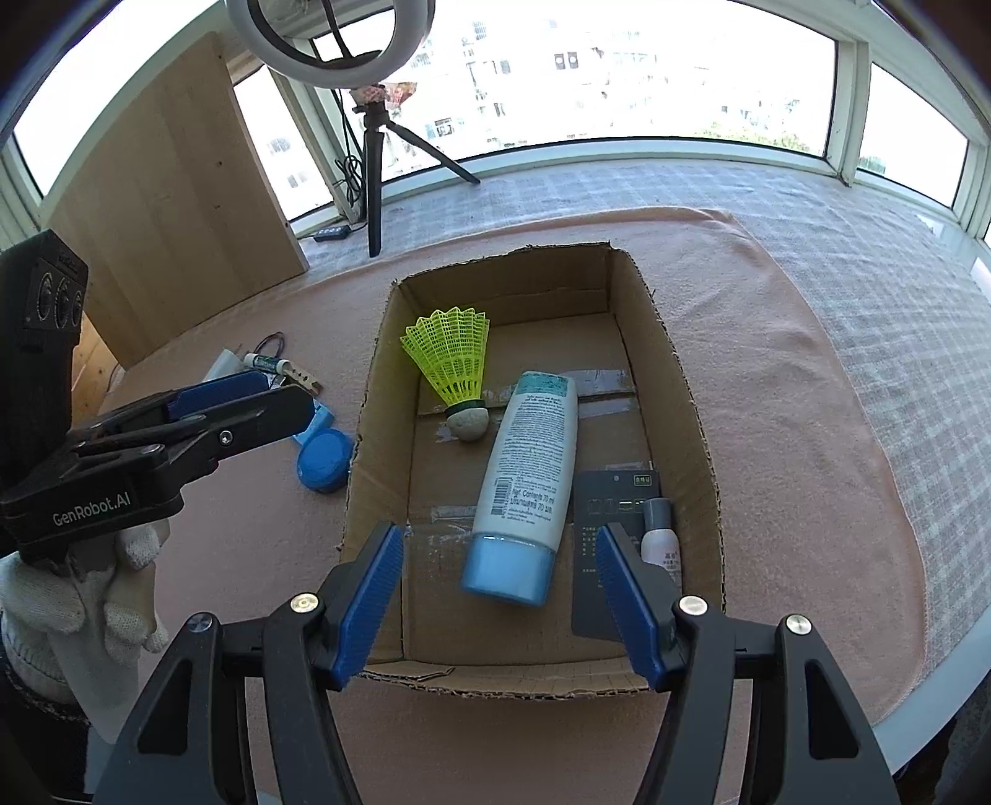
Q: Would a robot that believes the blue round lid is further right than the blue cap at pixel (508, 569) in this view be mistaken?
A: Yes
Q: Moving the blue round lid away from the photo's centre by pulling: which side is the puller on, left or right?
A: Left
Q: If a vertical crop line were drawn between the yellow shuttlecock and the small white bottle at pixel (660, 545), which side, right or left, should you keep to retain the yellow shuttlecock?
A: Left
Q: If a detector's box for the blue cap at pixel (508, 569) landed squarely on the small white bottle at pixel (660, 545), is the box displaced to the left or right of where it belongs?
A: Right
Q: If the photo is flipped horizontally, on which side of the yellow shuttlecock would the black card at pixel (614, 502) appear: left or right?
A: Left
Q: If the screen darkens row by row starting at the bottom, which of the blue cap at pixel (508, 569) or the yellow shuttlecock goes dark first?
A: The blue cap
